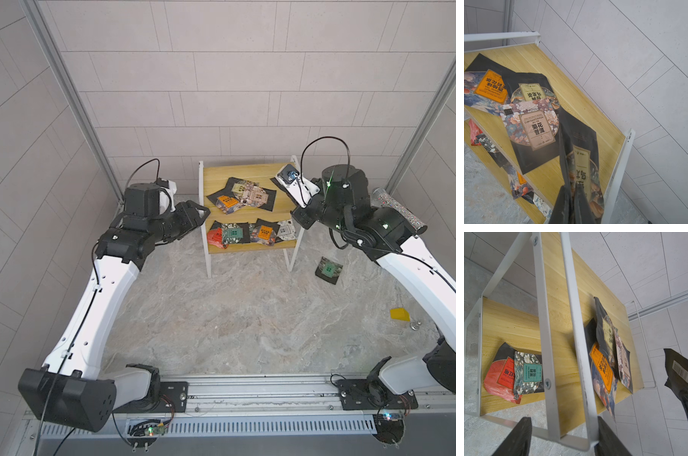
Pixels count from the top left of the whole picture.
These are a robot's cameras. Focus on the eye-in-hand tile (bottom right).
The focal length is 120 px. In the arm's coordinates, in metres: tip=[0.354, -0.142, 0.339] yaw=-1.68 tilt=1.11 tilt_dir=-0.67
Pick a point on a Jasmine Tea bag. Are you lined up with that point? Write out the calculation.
Jasmine Tea bag: pixel (531, 373)
Spot straight below the gripper: (562, 420)
Error right in the image: about 0.067 m (measured in the arm's xy plane; from this camera angle, the point appears left of the landing spot)
Error up in the image: about 0.067 m
Image right, in the arm's axes = (cos(yaw), sin(yaw)) = (cos(-1.68), sin(-1.68)) = (-0.109, -0.994)
Image up, in the arm's axes = (-sin(yaw), cos(yaw)) = (0.994, -0.109)
Move = error right * image right + error up * image up = 0.067 * (-0.109, -0.994) + 0.067 * (0.994, -0.109) = (0.059, -0.074) m
Target = tip + move = (0.354, -0.142) + (0.059, -0.074) = (0.413, -0.216) m
Distance to move = sqrt(0.059^2 + (-0.074)^2) = 0.095 m
Lined up (within 0.02 m)? 0.095 >= 0.02, so no
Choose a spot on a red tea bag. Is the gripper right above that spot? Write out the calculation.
Red tea bag: pixel (498, 379)
Spot straight below the gripper: (562, 420)
Error right in the image: about 0.006 m (measured in the arm's xy plane; from this camera angle, the point appears left of the landing spot)
Error up in the image: about 0.049 m
Image right, in the arm's axes = (cos(yaw), sin(yaw)) = (cos(-1.68), sin(-1.68)) = (-0.109, -0.994)
Image up, in the arm's axes = (-sin(yaw), cos(yaw)) = (0.994, -0.109)
Move = error right * image right + error up * image up = 0.006 * (-0.109, -0.994) + 0.049 * (0.994, -0.109) = (0.048, -0.011) m
Target = tip + move = (0.354, -0.142) + (0.048, -0.011) = (0.402, -0.153) m
Distance to move = sqrt(0.048^2 + (-0.011)^2) = 0.049 m
Lined up (within 0.02 m)? 0.049 >= 0.02, so no
